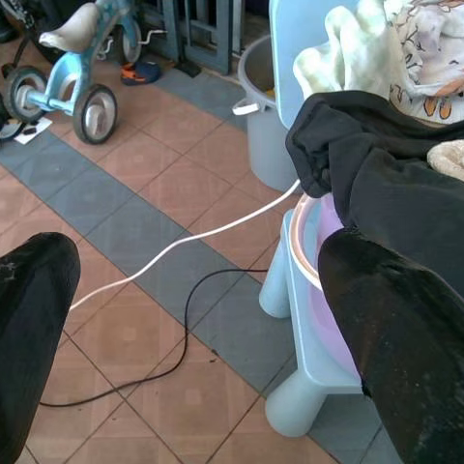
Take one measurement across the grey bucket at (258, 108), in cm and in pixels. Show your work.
Physical size ≈ 34.7 cm
Endpoints: (247, 49), (273, 188)
Size in pixels = √((273 − 247)² + (188 − 49)²) = 141 px
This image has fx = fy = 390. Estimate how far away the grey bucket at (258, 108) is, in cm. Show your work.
Distance = focal length × physical size / size in pixels = 390 × 34.7 / 141 = 96.0 cm
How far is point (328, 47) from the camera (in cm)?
31.9
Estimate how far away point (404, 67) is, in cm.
33.3
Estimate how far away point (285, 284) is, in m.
0.764
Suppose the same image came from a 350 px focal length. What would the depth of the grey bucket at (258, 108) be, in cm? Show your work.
Distance = focal length × physical size / size in pixels = 350 × 34.7 / 141 = 86.1 cm
